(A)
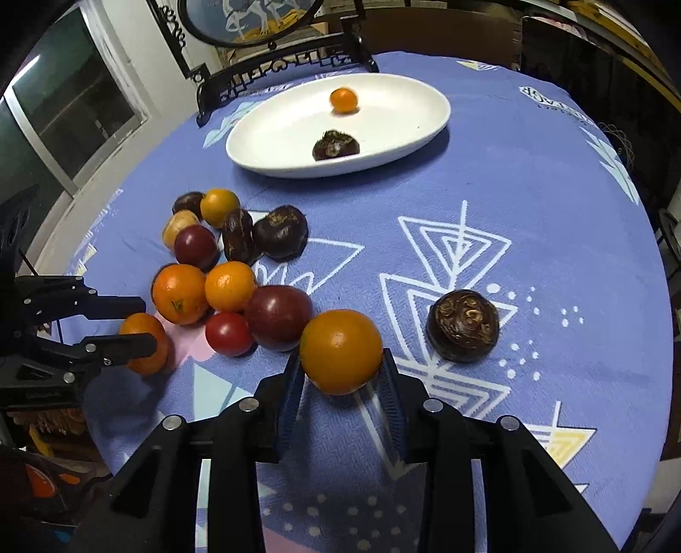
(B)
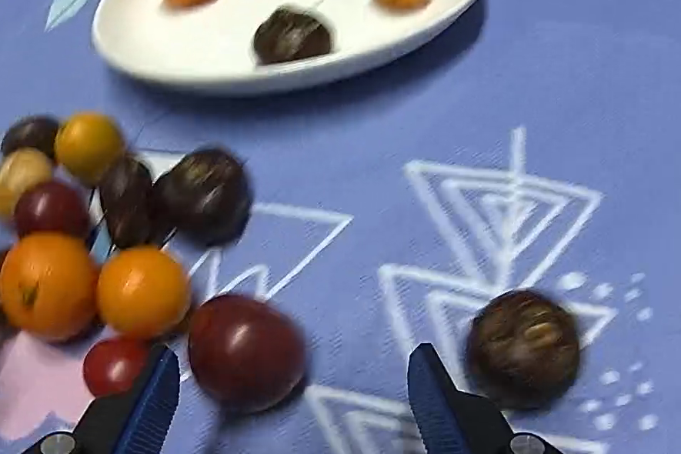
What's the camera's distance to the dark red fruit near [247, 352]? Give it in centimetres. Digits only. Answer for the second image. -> 13.7
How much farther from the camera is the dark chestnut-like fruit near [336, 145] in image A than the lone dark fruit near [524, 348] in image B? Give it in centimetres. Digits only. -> 6.6
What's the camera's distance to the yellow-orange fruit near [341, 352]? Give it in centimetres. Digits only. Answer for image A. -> 9.9
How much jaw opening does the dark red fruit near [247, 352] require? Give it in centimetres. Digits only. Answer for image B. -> 4.0
